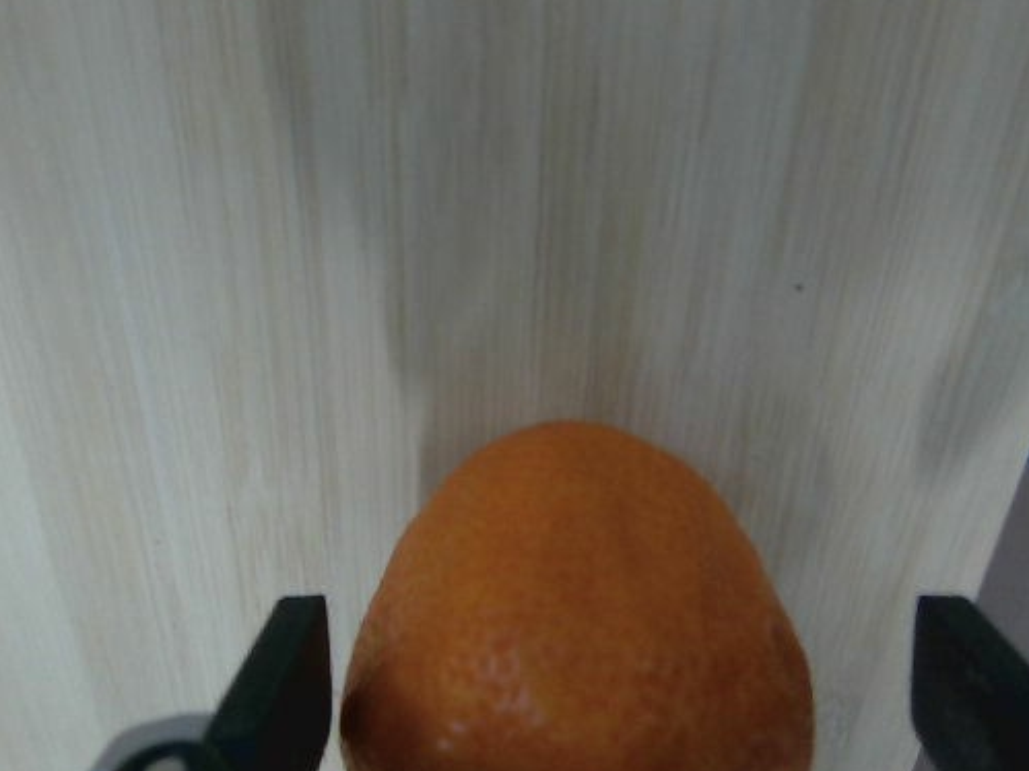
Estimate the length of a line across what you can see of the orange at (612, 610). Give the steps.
Actual size ≈ 6.5 cm
Opposite edges: (370, 610), (782, 610)
Apparent size = 782 - 370 = 412 px
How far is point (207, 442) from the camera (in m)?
0.183
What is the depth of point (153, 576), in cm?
20.0
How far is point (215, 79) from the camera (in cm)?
15.0
